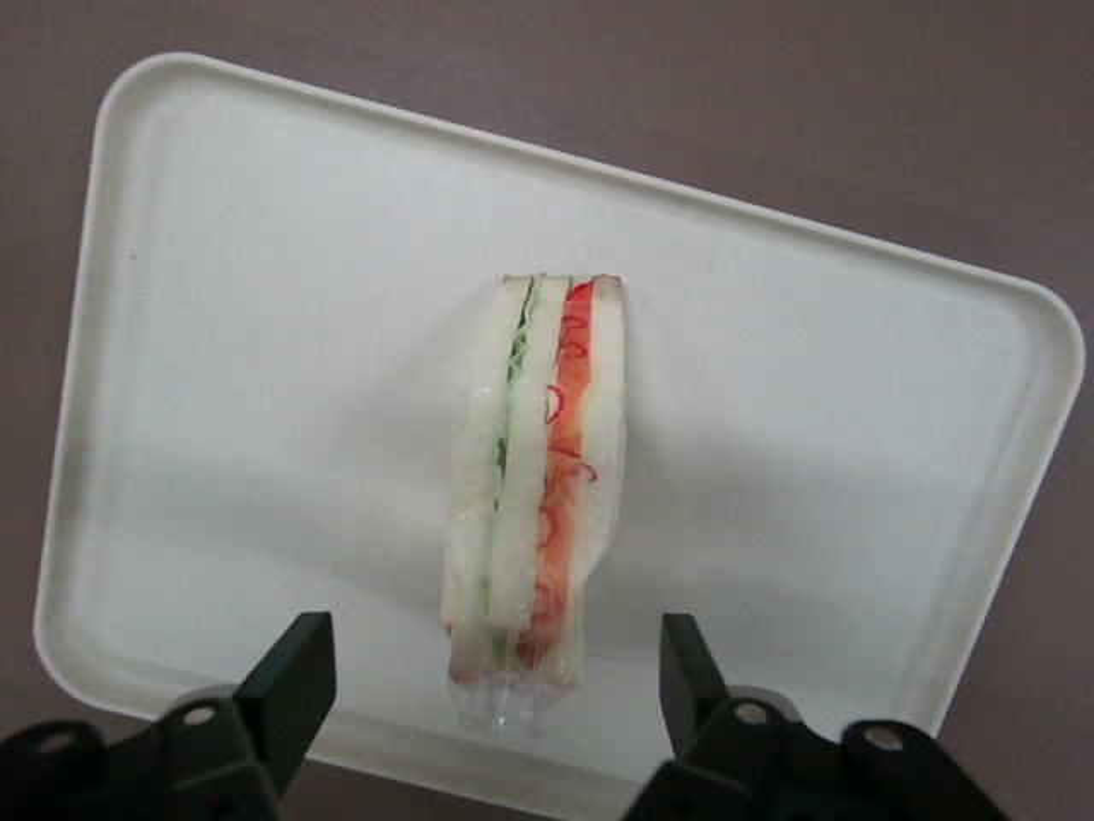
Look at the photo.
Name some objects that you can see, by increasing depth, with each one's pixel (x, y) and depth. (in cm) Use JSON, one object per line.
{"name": "wrapped sandwich", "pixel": [539, 452], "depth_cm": 19.3}
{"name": "white plastic tray", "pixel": [841, 443], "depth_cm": 26.5}

